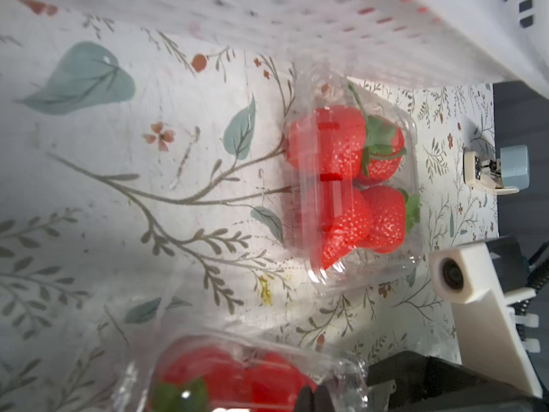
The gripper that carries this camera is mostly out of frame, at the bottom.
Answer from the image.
If I wanted my jaws lined up with the strawberry located at (x=396, y=210), how far would I slide sideways in cm?

right: 4.9 centimetres

How far into the scene is the strawberry located at (x=396, y=210), counting from the camera in cm?

16.7 centimetres

Gripper-frame vertical error to the strawberry located at (x=396, y=210) in cm?

up: 2.5 centimetres

